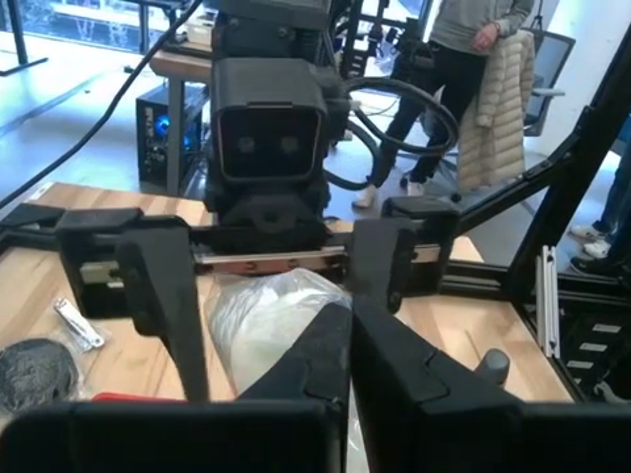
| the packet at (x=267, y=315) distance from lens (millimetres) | 122 |
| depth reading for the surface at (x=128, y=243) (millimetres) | 170 |
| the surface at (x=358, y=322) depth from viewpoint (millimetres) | 89 |
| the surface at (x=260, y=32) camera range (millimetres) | 222 |
